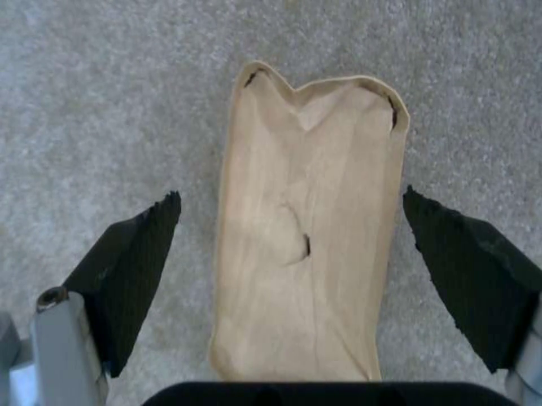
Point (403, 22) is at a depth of 0.195m.
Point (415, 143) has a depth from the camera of 0.197m.
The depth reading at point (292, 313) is 0.152m.
